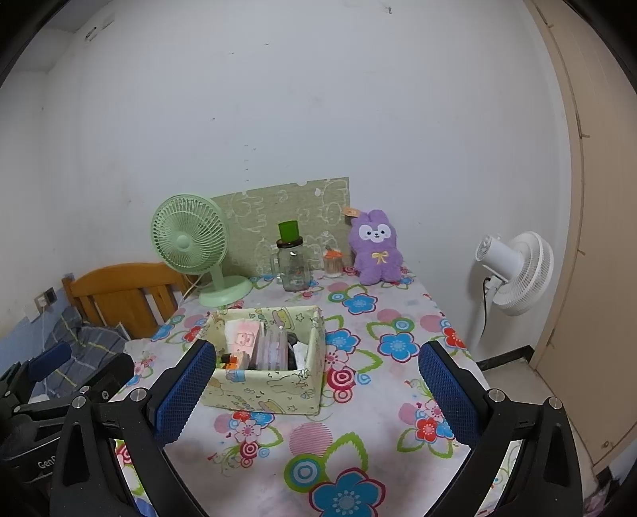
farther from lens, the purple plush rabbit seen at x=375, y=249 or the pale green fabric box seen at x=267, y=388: the purple plush rabbit
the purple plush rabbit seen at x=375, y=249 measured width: 12.6 centimetres
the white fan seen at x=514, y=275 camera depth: 58.5 centimetres
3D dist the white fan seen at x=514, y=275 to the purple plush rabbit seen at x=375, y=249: 46.9 centimetres
